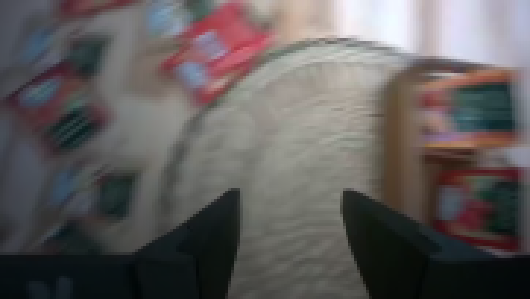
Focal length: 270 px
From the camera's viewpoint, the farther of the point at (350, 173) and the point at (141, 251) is the point at (350, 173).
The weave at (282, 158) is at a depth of 27 cm.
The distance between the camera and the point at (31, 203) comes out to 24 cm.
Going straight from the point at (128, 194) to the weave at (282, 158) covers 15 cm.
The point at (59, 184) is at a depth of 24 cm.
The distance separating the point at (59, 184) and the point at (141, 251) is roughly 24 cm.
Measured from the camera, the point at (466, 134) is 23 cm away.
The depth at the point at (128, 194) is 25 cm.
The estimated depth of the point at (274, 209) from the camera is 26 cm.
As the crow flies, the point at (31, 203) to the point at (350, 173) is 30 cm.
